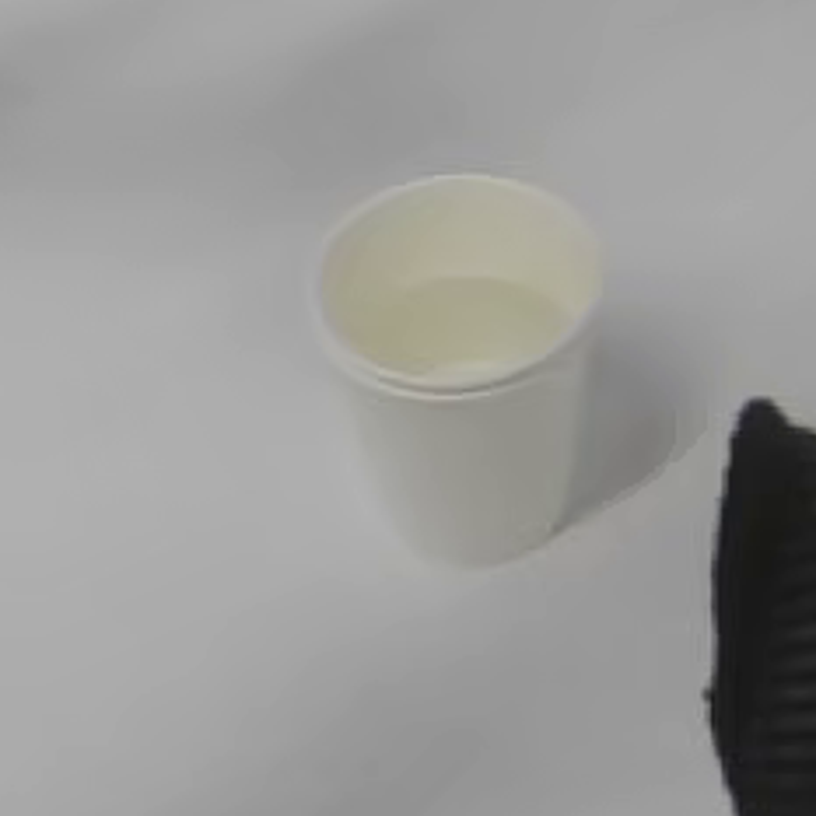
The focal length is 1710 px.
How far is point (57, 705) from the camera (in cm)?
46.4
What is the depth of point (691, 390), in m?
0.512
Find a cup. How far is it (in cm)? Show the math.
Location: (457, 292)
Endpoints: (458, 176), (458, 562)
Size in the image = 562 - 176 = 386 px
Real size ≈ 10.5 cm
Distance = focal length × real size / size in the image = 1710 × 10.5 / 386 = 46.5 cm
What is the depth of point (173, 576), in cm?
49.1
